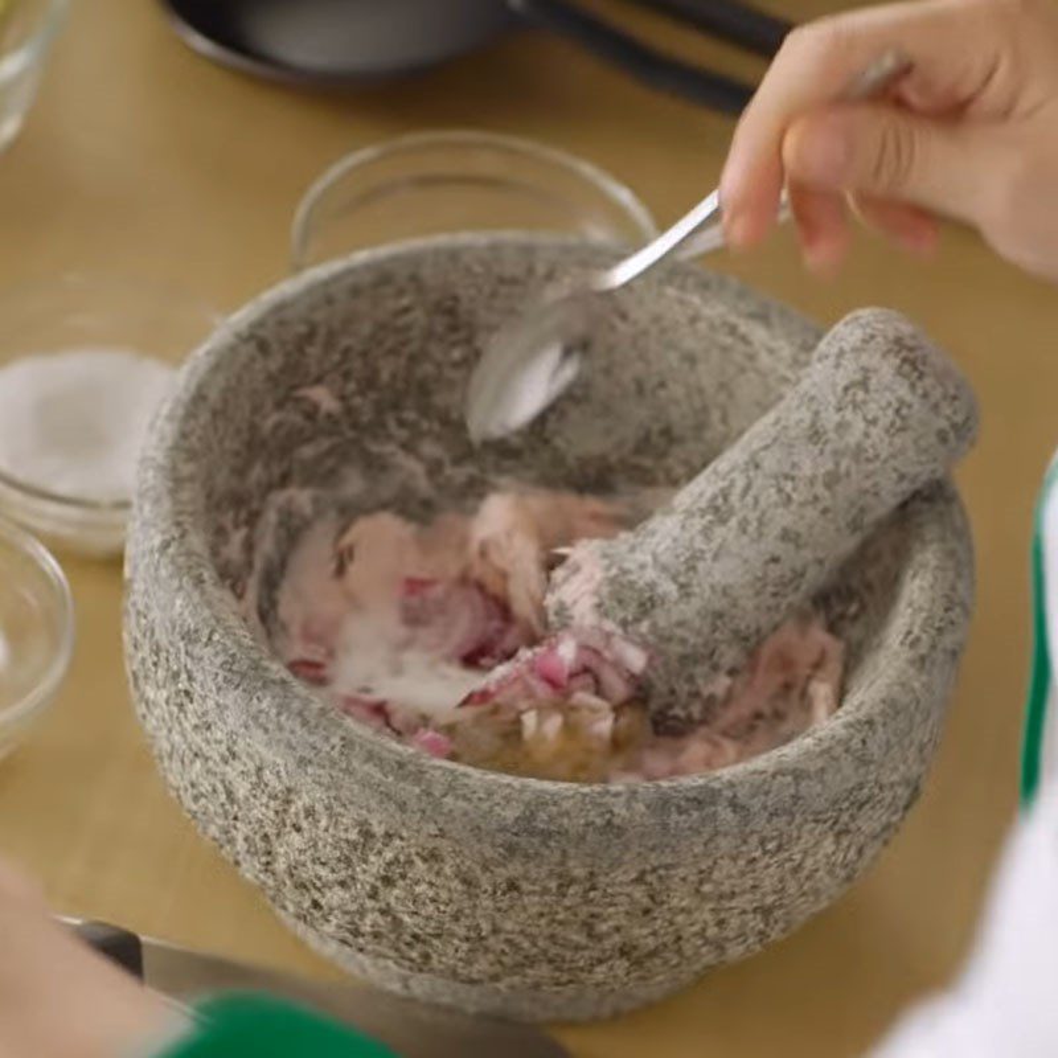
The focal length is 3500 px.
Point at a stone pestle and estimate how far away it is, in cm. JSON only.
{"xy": [773, 512], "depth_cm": 75.3}
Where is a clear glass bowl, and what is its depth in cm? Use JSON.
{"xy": [460, 195], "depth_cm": 96.7}
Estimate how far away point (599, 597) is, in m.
0.761
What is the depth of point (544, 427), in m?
0.827
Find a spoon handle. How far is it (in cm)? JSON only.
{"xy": [712, 220], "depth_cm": 78.6}
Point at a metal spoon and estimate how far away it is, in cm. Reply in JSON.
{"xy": [577, 311], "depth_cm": 80.9}
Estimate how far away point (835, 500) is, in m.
0.752
